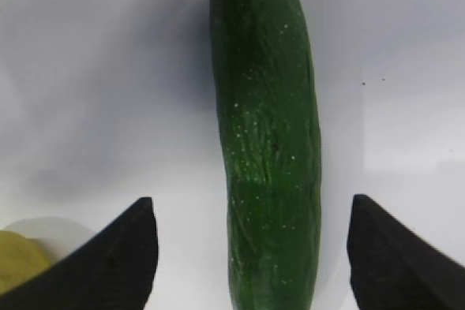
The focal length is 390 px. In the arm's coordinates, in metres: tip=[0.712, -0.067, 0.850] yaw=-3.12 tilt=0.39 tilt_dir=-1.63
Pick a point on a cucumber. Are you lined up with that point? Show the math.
Cucumber: pixel (268, 147)
Going straight down, the gripper lands at: (246, 200)
Gap right in the image ≈ 0.009 m
Gap up in the image ≈ 0.022 m
Image right, in the arm's axes = (cos(yaw), sin(yaw)) = (cos(-3.12), sin(-3.12)) = (-1.000, -0.022)
Image up, in the arm's axes = (-sin(yaw), cos(yaw)) = (0.022, -1.000)
Move = gap right × image right + gap up × image up = 0.009 × (-1.000, -0.022) + 0.022 × (0.022, -1.000) = (-0.009, -0.022) m
New position = tip + move = (0.712, -0.067) + (-0.009, -0.022) = (0.703, -0.089) m
Length of the move = √((-0.009)² + (-0.022)²) = 0.024 m
Lined up (within 0.02 m)? 0.024 ≥ 0.02, so no
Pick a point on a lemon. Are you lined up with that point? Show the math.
Lemon: pixel (20, 260)
Going straight down, the gripper lands at: (246, 200)
Gap right in the image ≈ -0.098 m
Gap up in the image ≈ -0.029 m
Image right, in the arm's axes = (cos(yaw), sin(yaw)) = (cos(-3.12), sin(-3.12)) = (-1.000, -0.022)
Image up, in the arm's axes = (-sin(yaw), cos(yaw)) = (0.022, -1.000)
Move = gap right × image right + gap up × image up = -0.098 × (-1.000, -0.022) + (-0.029) × (0.022, -1.000) = (0.097, 0.031) m
New position = tip + move = (0.712, -0.067) + (0.097, 0.031) = (0.809, -0.036) m
Length of the move = √(0.097² + 0.031²) = 0.102 m
Lined up (within 0.02 m)? 0.102 ≥ 0.02, so no
